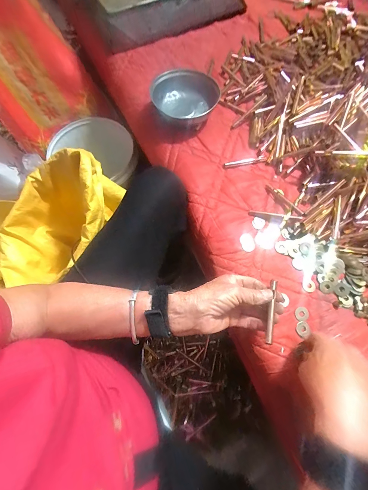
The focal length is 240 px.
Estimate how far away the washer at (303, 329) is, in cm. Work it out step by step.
Endpoints: (303, 321), (303, 338)
Real span ≈ 2.7 cm
Span in pixels = 338 − 321 = 17 px
Depth = focal length × real span ÷ span in pixels = 240 × 2.7 ÷ 17 = 38.1 cm
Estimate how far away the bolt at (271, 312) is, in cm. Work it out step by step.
Endpoints: (274, 280), (268, 344)
Real span ≈ 8.8 cm
Span in pixels = √((274 − 268)² + (344 − 280)²) = 64 px
Depth = focal length × real span ÷ span in pixels = 240 × 8.8 ÷ 64 = 33.0 cm
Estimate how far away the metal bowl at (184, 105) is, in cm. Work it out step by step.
Endpoints: (149, 96), (220, 96)
Real span ≈ 15.2 cm
Span in pixels = 220 − 149 = 71 px
Depth = focal length × real span ÷ span in pixels = 240 × 15.2 ÷ 71 = 51.4 cm
